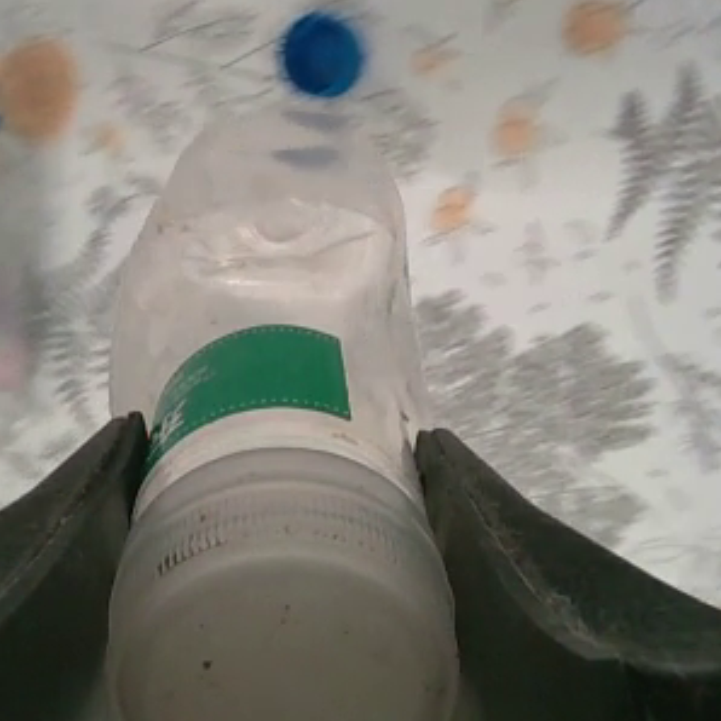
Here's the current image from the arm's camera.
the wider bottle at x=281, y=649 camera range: 10.3cm
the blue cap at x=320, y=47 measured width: 3.2cm
